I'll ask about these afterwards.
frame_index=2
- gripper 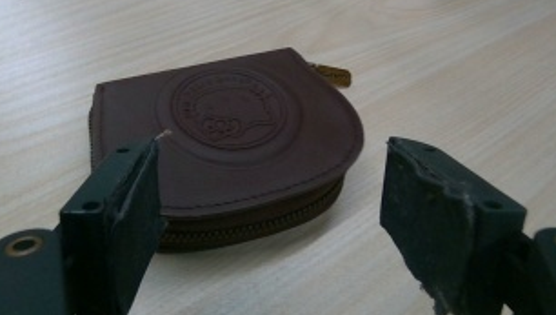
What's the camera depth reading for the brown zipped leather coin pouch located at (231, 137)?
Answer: Roughly 154 mm.
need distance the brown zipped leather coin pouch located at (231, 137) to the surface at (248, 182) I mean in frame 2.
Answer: Roughly 22 mm.
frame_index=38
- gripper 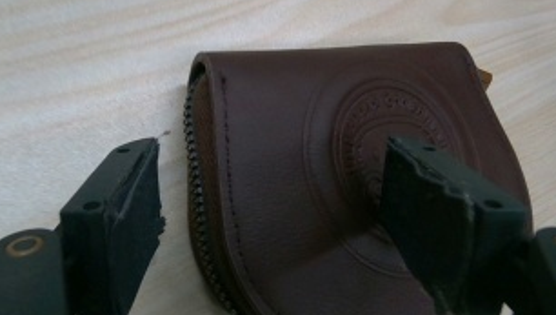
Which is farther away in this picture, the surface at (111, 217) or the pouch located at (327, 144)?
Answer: The pouch located at (327, 144).
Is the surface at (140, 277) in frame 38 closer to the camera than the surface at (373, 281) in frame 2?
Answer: Yes.
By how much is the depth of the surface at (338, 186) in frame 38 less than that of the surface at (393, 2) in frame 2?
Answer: 200 mm.
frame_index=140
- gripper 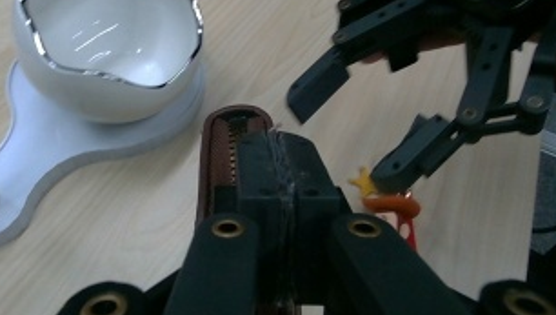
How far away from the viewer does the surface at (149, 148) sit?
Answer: Roughly 306 mm.
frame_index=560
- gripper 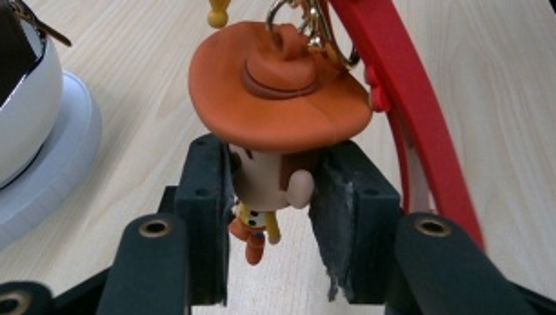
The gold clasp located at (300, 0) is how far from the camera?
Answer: Roughly 70 mm.
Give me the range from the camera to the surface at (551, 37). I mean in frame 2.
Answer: Roughly 293 mm.
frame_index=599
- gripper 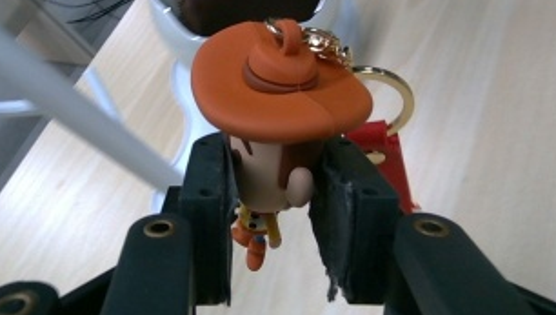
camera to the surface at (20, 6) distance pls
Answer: Roughly 1424 mm.
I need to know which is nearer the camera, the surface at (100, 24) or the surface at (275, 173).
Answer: The surface at (275, 173).
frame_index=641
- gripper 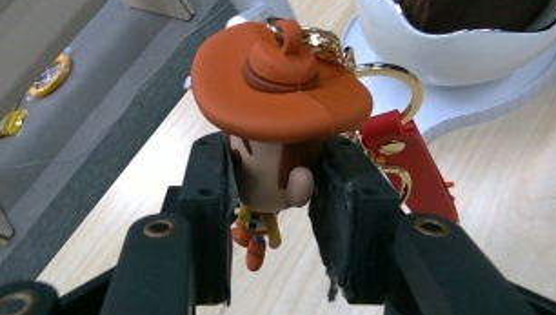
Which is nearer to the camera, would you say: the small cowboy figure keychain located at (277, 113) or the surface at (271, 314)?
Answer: The small cowboy figure keychain located at (277, 113).
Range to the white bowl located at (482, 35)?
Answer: Roughly 234 mm.
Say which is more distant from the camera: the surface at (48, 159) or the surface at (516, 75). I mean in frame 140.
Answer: The surface at (516, 75).
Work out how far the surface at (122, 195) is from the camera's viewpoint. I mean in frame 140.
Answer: Roughly 283 mm.
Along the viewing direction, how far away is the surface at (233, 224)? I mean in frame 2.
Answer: Roughly 140 mm.
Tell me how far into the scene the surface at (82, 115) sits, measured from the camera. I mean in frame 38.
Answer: Roughly 105 mm.
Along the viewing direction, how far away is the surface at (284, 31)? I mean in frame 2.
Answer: Roughly 248 mm.
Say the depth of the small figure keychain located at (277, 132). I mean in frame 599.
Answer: Roughly 73 mm.
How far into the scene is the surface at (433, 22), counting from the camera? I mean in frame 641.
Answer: Roughly 243 mm.
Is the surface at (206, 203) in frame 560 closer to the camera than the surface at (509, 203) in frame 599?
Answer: Yes.
